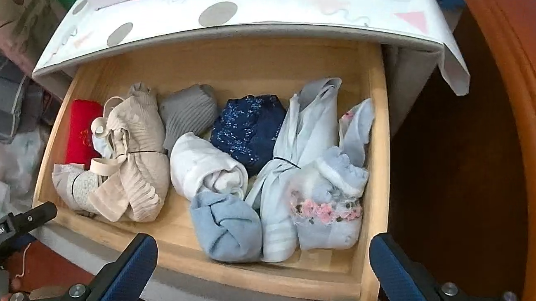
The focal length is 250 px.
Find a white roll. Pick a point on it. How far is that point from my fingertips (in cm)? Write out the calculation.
Where the fingertips would meet: pixel (260, 234), depth ~ 12.9 cm
White roll: pixel (207, 166), depth ~ 23.5 cm
Forward = object depth - fingertip depth = 23.5 - 12.9 = 10.6 cm
Right of the fingertips ~ -4.8 cm
Down from the fingertips ~ -3.4 cm
Straight-line distance = sqrt(forward**2 + right**2 + down**2) = sqrt(10.6**2 + (-4.8)**2 + (-3.4)**2) = 12.1 cm
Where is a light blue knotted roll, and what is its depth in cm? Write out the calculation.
Pixel: (224, 228)
Opposite edges: (225, 195), (225, 262)
Span in pixels = 262 - 195 = 67 px
Actual span ~ 6.0 cm
Distance from the camera = focal length * actual span / span in pixels = 250 * 6.0 / 67 = 22.4 cm
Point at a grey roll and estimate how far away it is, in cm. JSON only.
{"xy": [187, 113], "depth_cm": 27.0}
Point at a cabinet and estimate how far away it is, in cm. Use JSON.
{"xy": [224, 18], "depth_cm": 16.7}
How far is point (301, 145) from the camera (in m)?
0.23
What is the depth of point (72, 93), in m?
0.30
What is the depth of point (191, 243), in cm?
27.1
